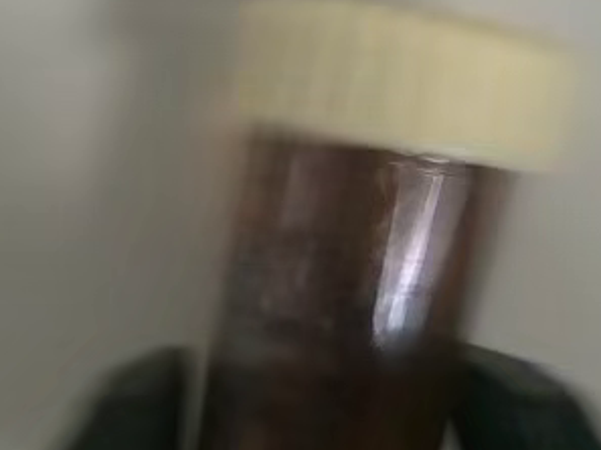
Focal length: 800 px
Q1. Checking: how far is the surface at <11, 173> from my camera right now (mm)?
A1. 96 millimeters, roughly.

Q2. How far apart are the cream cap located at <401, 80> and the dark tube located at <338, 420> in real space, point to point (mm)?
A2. About 35 millimeters, straight-line.

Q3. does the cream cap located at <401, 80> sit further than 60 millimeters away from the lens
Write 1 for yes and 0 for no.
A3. 1

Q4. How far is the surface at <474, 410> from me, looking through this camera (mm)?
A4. It's roughly 87 millimeters from the lens.

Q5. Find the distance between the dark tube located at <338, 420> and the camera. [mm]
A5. Maybe 82 millimeters.

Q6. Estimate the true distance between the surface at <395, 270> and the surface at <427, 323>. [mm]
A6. Around 7 millimeters.

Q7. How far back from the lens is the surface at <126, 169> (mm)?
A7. I'd estimate 96 millimeters.

